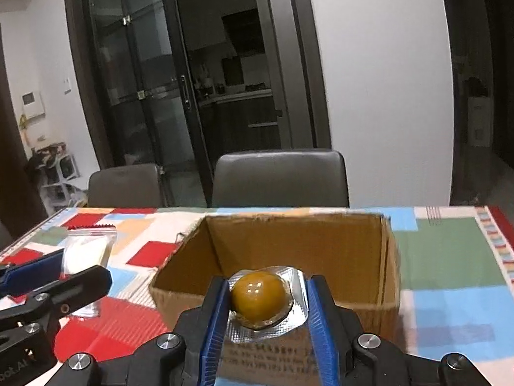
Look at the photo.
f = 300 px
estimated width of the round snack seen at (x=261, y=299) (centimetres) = 2.4
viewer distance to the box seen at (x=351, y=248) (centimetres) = 35.5
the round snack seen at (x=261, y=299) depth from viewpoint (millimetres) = 117
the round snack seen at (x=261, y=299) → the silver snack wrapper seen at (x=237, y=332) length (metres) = 0.021
